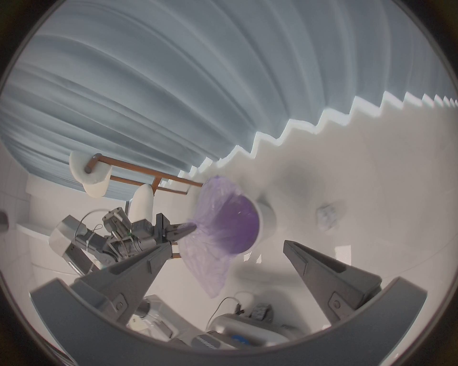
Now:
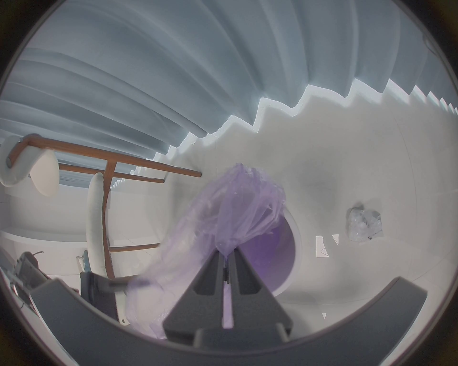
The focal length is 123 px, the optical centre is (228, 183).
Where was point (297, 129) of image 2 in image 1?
[280, 153]
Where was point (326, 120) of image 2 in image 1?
[301, 145]
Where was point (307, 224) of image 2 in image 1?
[286, 220]
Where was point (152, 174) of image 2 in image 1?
[177, 187]
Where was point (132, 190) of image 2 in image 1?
[157, 201]
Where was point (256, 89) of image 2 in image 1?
[252, 127]
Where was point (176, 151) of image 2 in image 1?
[196, 171]
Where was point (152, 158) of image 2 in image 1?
[177, 174]
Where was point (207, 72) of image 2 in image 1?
[217, 126]
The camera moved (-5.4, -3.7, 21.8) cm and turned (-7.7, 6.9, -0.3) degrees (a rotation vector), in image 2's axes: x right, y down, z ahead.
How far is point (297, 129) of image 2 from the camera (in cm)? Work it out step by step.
Same point in image 1: (280, 153)
Lens distortion: too large to triangulate
Estimated depth ~ 39.9 cm
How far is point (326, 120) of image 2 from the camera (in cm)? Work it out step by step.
Same point in image 1: (301, 145)
Lens distortion: too large to triangulate
Estimated depth ~ 34.3 cm
